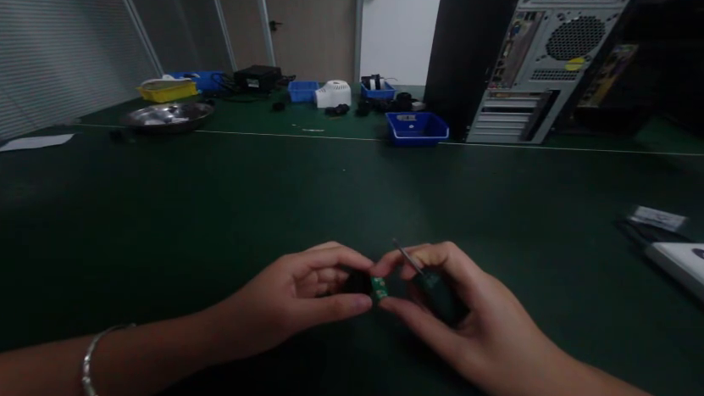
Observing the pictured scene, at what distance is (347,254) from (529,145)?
0.548 m

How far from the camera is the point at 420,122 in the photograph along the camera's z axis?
22.90 inches

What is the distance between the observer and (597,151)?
55.1cm

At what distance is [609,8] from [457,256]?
0.553 metres

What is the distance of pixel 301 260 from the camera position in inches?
9.28

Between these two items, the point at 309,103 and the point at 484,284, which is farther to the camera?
the point at 309,103

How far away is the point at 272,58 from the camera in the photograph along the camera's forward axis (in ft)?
9.020

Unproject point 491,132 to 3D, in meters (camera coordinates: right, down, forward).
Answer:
(0.303, -0.188, 0.545)

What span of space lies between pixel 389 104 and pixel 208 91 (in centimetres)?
66.1

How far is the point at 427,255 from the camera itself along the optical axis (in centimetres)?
20.7

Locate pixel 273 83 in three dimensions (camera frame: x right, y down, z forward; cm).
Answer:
(-29.6, -57.1, 87.9)

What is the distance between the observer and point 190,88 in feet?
2.657

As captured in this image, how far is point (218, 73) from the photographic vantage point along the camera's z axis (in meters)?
0.892

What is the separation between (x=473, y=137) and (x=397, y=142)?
0.547 ft

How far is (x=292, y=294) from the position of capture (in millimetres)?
231

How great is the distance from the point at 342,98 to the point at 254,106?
284 millimetres

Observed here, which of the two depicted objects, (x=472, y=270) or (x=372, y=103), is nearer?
(x=472, y=270)

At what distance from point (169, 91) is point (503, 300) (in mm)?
1076

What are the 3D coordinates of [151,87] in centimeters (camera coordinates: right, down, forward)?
(-65.8, -47.5, 75.2)

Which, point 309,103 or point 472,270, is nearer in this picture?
point 472,270

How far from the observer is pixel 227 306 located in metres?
0.217
